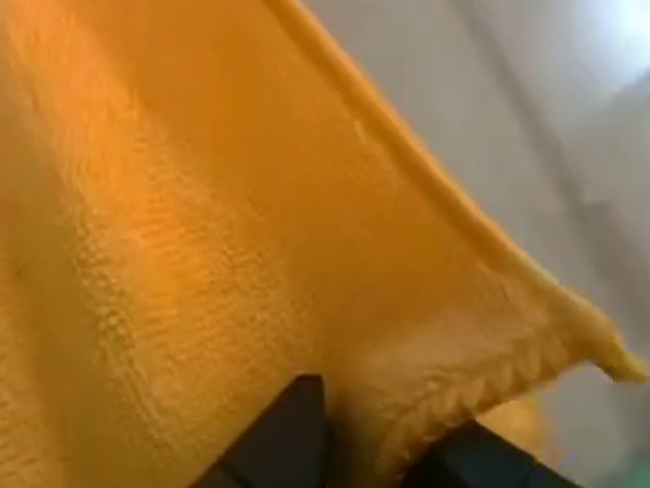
closest between the surface at [312, 25] and the surface at [399, 349]: surface at [399, 349]
the surface at [69, 424] range from camera (centimetres): 10.7
the surface at [615, 262] camera depth (centimetres): 14.5
measured depth of the surface at [503, 372] (centimetres): 9.4
camera range to the surface at [607, 310] (centimetres): 13.9
viewer distance to the surface at [403, 98] (centimetres): 15.4
